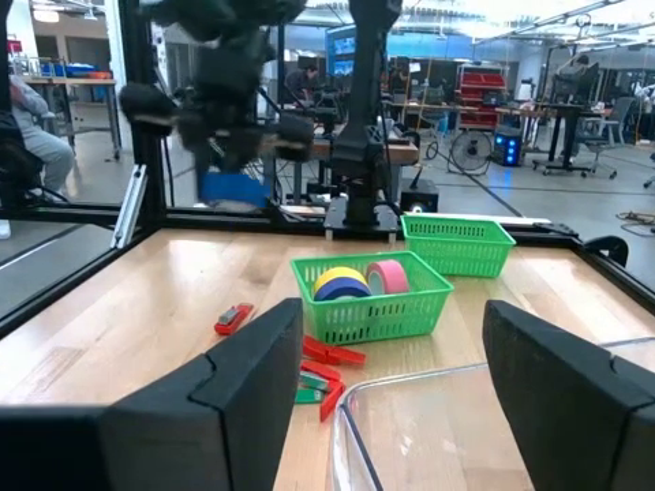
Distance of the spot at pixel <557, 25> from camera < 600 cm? Yes.
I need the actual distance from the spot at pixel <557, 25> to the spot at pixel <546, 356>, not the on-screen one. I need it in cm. 519.8 cm.
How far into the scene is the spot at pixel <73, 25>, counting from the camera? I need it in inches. 164.1 in.
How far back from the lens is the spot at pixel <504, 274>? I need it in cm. 62.3 cm.
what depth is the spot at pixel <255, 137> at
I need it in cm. 45.8 cm.
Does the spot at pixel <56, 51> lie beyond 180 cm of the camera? Yes.
